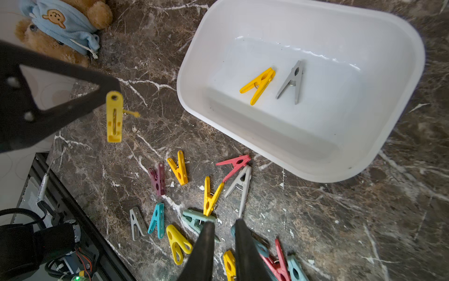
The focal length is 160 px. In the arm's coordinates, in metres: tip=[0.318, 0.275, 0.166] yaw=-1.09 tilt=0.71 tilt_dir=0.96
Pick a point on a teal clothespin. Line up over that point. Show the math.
Teal clothespin: pixel (158, 214)
Spot straight below the gripper: (224, 229)
Gap right in the picture ~ -0.184 m
Gap up in the picture ~ -0.046 m, after correcting for the viewing angle (in raw pixels, the point is above the landing spot)
Picture right, in the arm's axes = (cos(yaw), sin(yaw)) = (cos(-1.09), sin(-1.09)) = (0.462, -0.887)
Picture up, in the arm's axes = (-sin(yaw), cos(yaw)) = (0.887, 0.462)
Move = gap right * picture right + gap up * picture up = -0.184 * (0.462, -0.887) + (-0.046) * (0.887, 0.462) = (-0.126, 0.142) m
New position = tip + move = (0.318, 0.275) + (-0.126, 0.142) = (0.192, 0.417) m
Length of the move = sqrt((-0.126)**2 + 0.142**2) = 0.190 m
Lined up before the move (within 0.02 m)? 0.190 >= 0.02, so no
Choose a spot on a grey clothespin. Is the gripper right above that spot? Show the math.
Grey clothespin: pixel (293, 79)
Spot straight below the gripper: (224, 229)
Gap right in the picture ~ 0.050 m
Gap up in the picture ~ 0.145 m
Picture right, in the arm's axes = (cos(yaw), sin(yaw)) = (cos(-1.09), sin(-1.09)) = (0.462, -0.887)
Picture up, in the arm's axes = (-sin(yaw), cos(yaw)) = (0.887, 0.462)
Move = gap right * picture right + gap up * picture up = 0.050 * (0.462, -0.887) + 0.145 * (0.887, 0.462) = (0.152, 0.023) m
New position = tip + move = (0.318, 0.275) + (0.152, 0.023) = (0.470, 0.298) m
Length of the move = sqrt(0.152**2 + 0.023**2) = 0.154 m
Lined up (within 0.02 m)? 0.154 >= 0.02, so no
